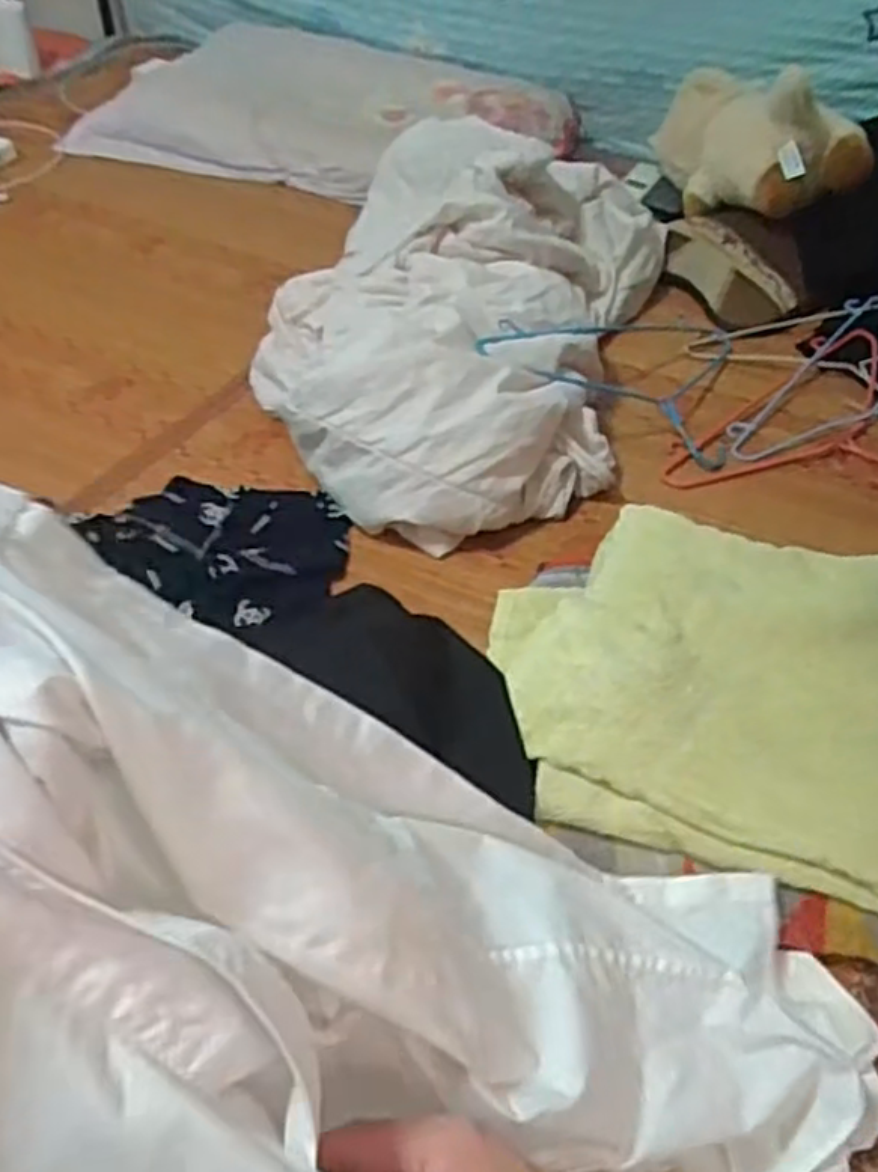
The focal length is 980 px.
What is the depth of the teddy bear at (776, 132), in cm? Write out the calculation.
Edges: (652, 144), (870, 144)
True span ~ 32.0 cm
Apparent span = 870 - 652 = 218 px
Depth = focal length * true span / apparent span = 980 * 32.0 / 218 = 143.9 cm
